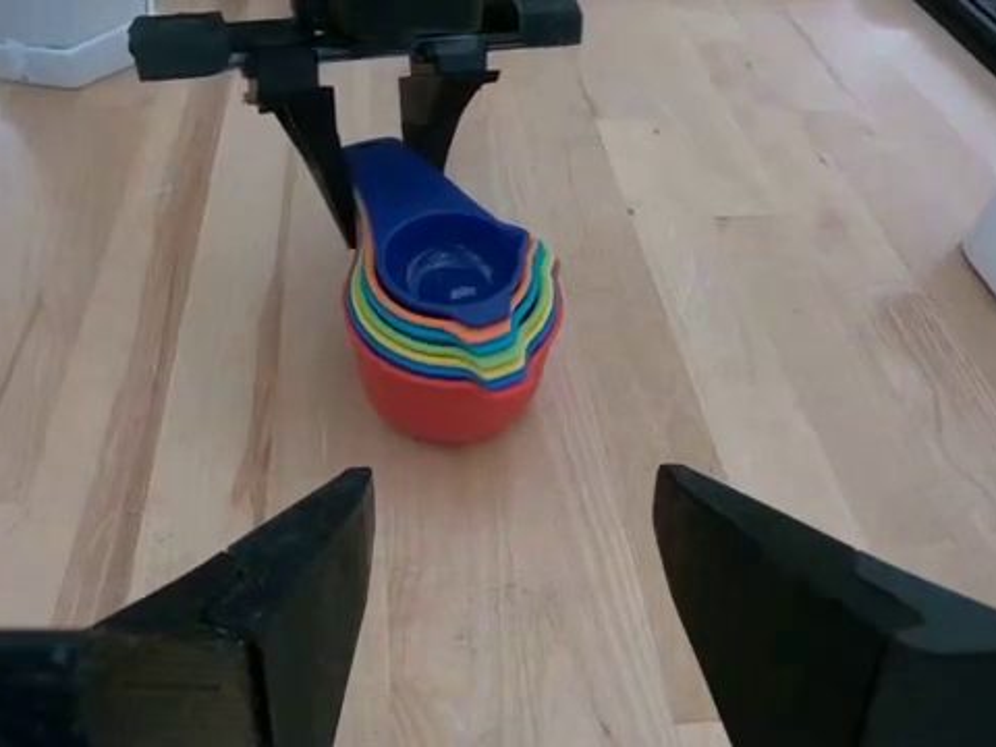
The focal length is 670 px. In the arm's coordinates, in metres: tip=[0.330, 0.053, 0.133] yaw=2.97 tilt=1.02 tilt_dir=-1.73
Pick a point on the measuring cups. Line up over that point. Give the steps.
Measuring cups: pixel (455, 322)
Where the gripper would land: (491, 703)
Gap right in the picture ≈ -0.010 m
Gap up in the picture ≈ 0.110 m
Picture right, in the arm's axes = (cos(yaw), sin(yaw)) = (cos(2.97), sin(2.97)) = (-0.985, 0.171)
Picture up, in the arm's axes = (-sin(yaw), cos(yaw)) = (-0.171, -0.985)
Move = gap right × picture right + gap up × picture up = -0.010 × (-0.985, 0.171) + 0.110 × (-0.171, -0.985) = (-0.009, -0.110) m
Target = tip + move = (0.330, 0.053) + (-0.009, -0.110) = (0.321, -0.057) m
Length of the move = √((-0.009)² + (-0.110)²) = 0.110 m
Lined up to begin with (within 0.02 m)? 0.110 ≥ 0.02, so no
